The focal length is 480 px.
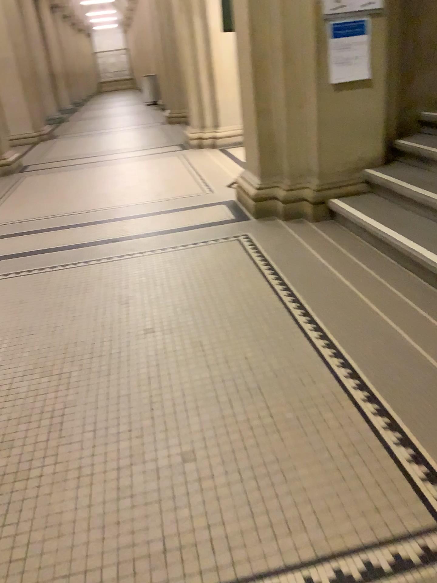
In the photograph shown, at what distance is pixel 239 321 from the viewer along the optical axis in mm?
2480

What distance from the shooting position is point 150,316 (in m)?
2.63

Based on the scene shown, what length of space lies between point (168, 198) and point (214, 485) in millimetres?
3775

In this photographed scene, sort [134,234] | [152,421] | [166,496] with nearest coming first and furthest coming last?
[166,496]
[152,421]
[134,234]

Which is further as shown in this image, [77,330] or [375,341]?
[77,330]

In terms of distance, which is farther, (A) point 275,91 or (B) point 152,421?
(A) point 275,91

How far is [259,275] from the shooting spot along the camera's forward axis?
297cm

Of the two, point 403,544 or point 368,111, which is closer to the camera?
point 403,544

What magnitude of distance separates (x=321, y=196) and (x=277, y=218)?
1.26 feet

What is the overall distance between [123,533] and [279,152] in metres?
3.12

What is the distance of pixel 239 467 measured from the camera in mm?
1582

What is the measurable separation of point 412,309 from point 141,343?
4.46 feet

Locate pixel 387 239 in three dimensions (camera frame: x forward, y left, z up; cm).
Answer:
(294, -104, 28)

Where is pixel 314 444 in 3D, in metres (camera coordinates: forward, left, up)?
(1.64, -0.33, -0.54)

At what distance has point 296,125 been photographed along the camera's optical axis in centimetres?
371

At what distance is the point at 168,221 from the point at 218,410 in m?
2.67

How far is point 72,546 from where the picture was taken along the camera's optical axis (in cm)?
137

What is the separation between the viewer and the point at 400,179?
3.38m

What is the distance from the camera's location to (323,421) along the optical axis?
1741 millimetres

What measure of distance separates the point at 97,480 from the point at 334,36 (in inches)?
122

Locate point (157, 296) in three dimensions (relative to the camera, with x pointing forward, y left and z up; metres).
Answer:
(2.87, 0.36, -0.06)

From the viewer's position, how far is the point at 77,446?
1.75m

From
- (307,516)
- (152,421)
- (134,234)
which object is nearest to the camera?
(307,516)
